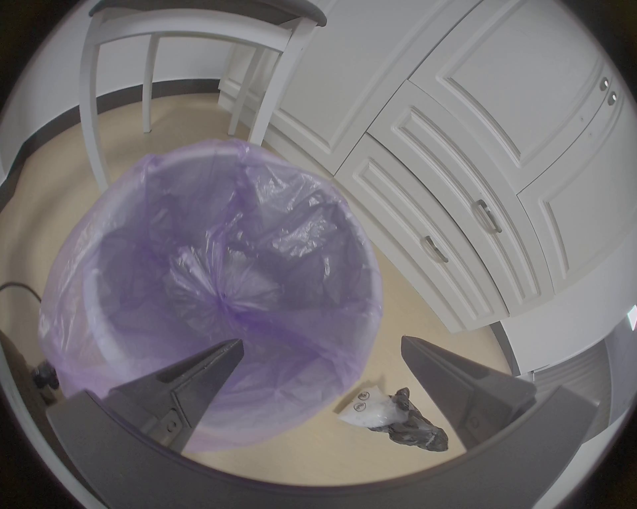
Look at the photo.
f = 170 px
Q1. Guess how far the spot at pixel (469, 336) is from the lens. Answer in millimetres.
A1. Estimated at 693 mm.

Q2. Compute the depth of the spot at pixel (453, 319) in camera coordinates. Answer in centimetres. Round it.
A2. 55 cm, roughly.

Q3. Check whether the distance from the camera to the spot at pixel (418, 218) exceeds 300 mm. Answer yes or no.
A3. yes

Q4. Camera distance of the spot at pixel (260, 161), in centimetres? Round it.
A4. 16 cm.

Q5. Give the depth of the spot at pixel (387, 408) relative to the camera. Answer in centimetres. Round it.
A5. I'd say 25 cm.

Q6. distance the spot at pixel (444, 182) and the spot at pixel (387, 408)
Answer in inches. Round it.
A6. I'd say 21 in.

